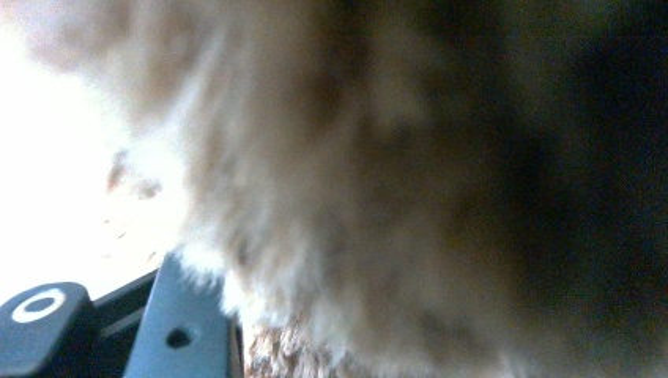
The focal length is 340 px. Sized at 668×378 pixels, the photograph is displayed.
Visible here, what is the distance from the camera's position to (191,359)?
0.160 ft

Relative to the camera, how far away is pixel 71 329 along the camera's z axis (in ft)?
0.180

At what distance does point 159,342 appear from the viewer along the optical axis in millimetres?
51
